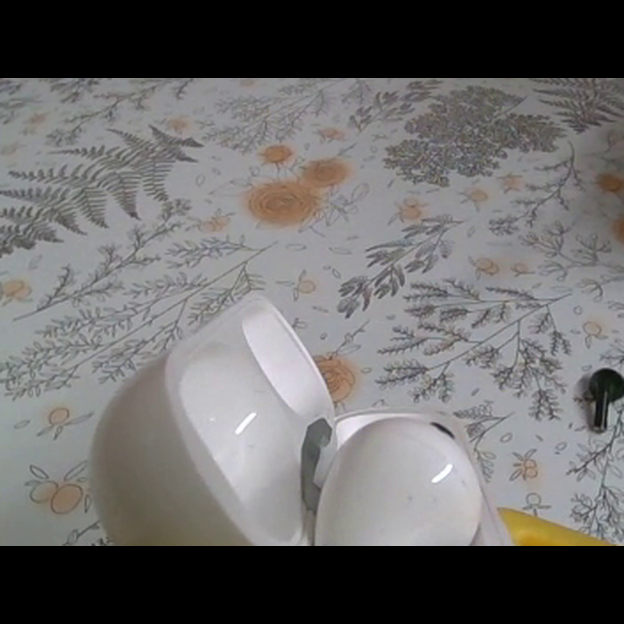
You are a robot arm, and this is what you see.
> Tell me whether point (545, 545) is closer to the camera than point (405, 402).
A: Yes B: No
A
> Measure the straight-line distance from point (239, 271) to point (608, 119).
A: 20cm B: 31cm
B
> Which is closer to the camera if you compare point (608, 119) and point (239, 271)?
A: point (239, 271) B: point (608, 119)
A
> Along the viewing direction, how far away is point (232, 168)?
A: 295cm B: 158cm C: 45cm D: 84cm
C
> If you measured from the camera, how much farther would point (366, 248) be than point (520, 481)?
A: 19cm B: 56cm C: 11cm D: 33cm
C
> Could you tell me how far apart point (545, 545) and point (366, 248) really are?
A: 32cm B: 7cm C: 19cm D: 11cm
A
